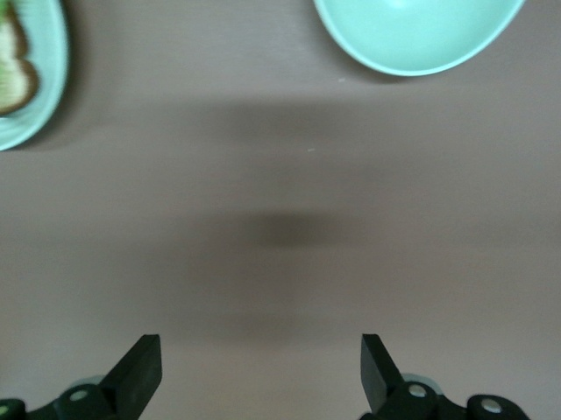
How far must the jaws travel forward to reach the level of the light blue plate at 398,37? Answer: Approximately 9.5 centimeters
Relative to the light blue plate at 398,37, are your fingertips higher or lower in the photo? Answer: Lower
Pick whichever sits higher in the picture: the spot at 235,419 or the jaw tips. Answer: The jaw tips
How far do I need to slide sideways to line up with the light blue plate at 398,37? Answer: Right by 9.3 centimeters
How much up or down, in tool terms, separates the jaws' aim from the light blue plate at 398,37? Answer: Up by 18.2 centimeters
